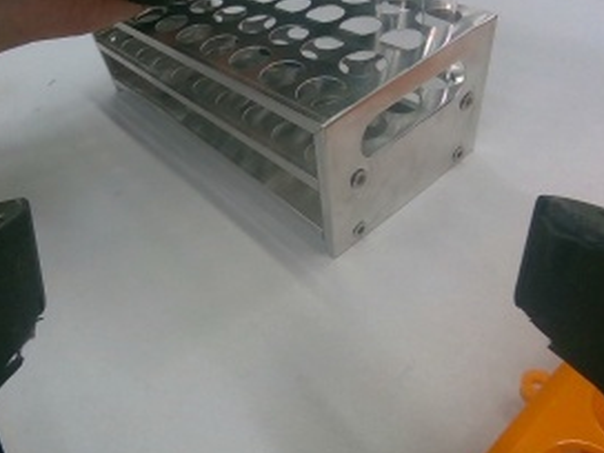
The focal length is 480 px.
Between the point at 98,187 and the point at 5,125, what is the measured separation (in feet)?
0.439

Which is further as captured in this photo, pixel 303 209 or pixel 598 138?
pixel 598 138

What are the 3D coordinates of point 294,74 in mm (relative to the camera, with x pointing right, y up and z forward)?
(-4, 63, 199)

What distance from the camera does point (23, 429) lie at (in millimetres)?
182

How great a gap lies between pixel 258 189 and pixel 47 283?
0.394ft

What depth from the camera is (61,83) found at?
0.378 meters

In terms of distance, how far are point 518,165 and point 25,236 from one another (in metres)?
0.235

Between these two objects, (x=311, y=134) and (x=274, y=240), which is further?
(x=274, y=240)

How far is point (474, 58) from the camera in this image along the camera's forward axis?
0.217m

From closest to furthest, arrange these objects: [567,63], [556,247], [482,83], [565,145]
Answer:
1. [556,247]
2. [482,83]
3. [565,145]
4. [567,63]

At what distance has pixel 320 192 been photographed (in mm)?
200

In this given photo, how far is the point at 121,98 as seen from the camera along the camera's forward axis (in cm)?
34.8

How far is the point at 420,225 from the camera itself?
23.4cm

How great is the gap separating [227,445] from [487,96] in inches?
9.38

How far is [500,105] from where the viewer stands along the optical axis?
0.944 ft

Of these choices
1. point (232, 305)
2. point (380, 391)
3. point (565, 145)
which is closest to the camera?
point (380, 391)

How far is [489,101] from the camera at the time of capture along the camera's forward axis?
0.957 ft

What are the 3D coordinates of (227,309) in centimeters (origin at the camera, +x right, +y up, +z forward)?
(-3.3, -3.7, 21.2)

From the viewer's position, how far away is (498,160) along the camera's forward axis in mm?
257

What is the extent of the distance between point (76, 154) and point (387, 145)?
21.2 centimetres

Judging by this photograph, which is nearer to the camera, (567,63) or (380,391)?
(380,391)

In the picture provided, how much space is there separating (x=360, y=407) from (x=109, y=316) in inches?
4.65

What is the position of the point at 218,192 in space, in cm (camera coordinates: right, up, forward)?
(-4.7, 1.9, 26.5)
